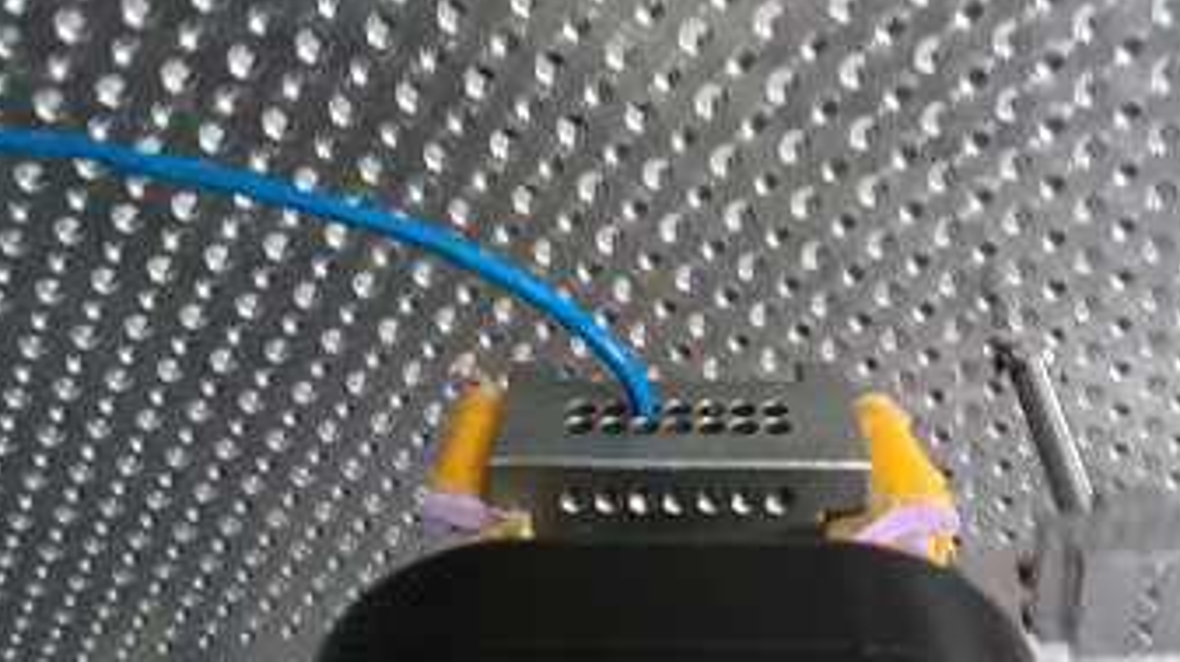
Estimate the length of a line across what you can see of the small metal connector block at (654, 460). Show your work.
Physical size ~ 4.0 cm
Opposite edges: (491, 460), (866, 460)
Apparent size = 866 - 491 = 375 px
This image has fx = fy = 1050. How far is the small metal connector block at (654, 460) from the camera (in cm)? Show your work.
Distance = focal length * physical size / apparent size = 1050 * 4.0 / 375 = 11.2 cm
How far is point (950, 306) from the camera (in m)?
0.336
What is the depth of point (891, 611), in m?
0.080
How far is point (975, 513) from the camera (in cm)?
39.7
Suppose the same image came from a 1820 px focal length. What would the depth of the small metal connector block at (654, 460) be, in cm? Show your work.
Distance = focal length * physical size / apparent size = 1820 * 4.0 / 375 = 19.4 cm
